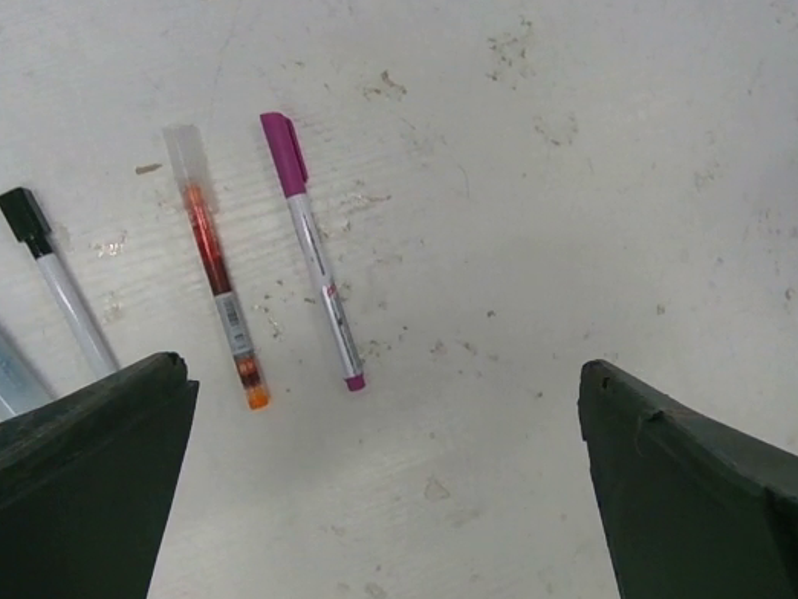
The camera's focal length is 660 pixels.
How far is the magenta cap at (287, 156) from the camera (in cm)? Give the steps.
Actual size ~ 4.1 cm
Endpoints: (273, 112), (299, 193)
Apparent size = sqrt((299 - 273)**2 + (193 - 112)**2) = 85 px
Distance = focal length * actual size / apparent size = 660 * 4.1 / 85 = 31.8 cm
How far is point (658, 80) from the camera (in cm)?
35.5
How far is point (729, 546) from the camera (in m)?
0.08
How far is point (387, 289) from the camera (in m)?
0.34
